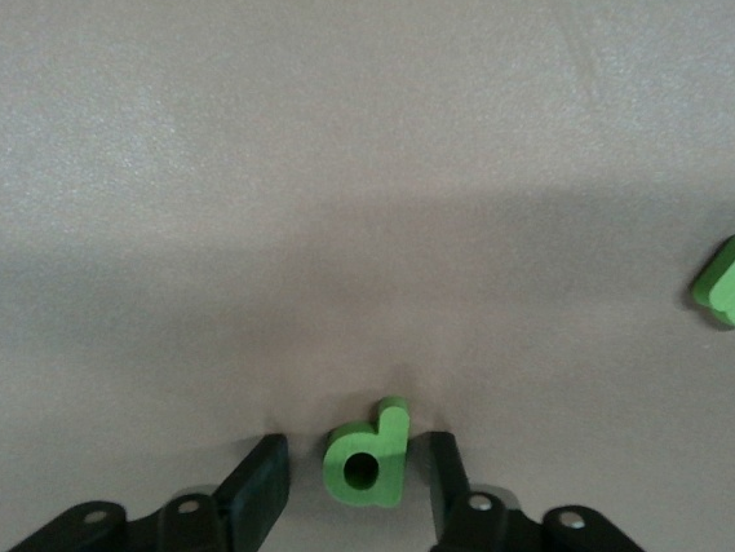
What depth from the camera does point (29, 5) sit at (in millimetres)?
133

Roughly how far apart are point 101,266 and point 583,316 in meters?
0.139

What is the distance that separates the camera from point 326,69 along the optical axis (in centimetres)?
13.4

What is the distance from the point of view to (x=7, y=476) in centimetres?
15.4

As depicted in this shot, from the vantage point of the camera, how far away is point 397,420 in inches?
5.59

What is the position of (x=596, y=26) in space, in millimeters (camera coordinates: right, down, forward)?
(61, -66, 132)

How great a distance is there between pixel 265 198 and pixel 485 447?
99mm

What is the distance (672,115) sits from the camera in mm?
135

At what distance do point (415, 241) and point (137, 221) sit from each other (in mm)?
77

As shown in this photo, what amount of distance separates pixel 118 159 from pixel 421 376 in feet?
0.342

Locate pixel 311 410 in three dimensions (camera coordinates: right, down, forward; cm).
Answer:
(-1.7, 4.0, 15.0)

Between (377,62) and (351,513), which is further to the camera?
(351,513)

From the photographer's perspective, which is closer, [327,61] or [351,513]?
[327,61]

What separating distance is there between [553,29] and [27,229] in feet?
0.503

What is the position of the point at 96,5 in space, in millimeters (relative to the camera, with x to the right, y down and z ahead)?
(-70, -69, 133)

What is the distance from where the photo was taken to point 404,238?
0.141 metres

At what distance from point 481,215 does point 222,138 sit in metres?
0.074

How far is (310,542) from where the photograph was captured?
157 millimetres

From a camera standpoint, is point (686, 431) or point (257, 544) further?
point (686, 431)

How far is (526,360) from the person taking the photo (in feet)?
0.481

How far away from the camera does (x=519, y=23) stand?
0.132 m
